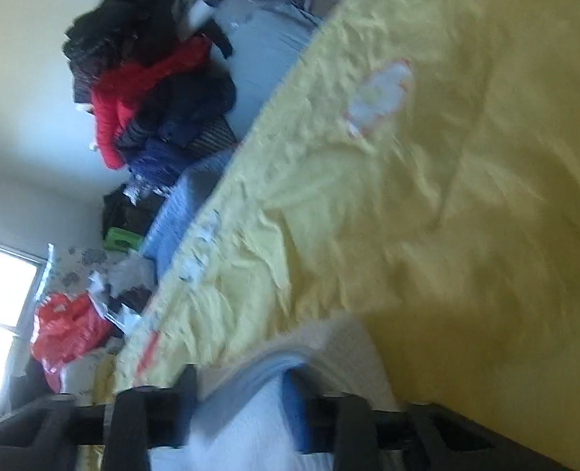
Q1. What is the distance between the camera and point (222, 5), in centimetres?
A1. Maybe 136.4 centimetres.

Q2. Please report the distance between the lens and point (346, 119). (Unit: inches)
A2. About 10.0 inches from the camera.

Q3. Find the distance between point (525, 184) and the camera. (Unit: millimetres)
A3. It's roughly 121 millimetres from the lens.

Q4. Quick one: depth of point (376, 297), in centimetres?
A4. Close to 17.2 centimetres.

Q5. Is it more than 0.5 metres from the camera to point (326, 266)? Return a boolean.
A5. False

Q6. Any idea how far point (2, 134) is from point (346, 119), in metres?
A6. It comes to 2.685 metres.

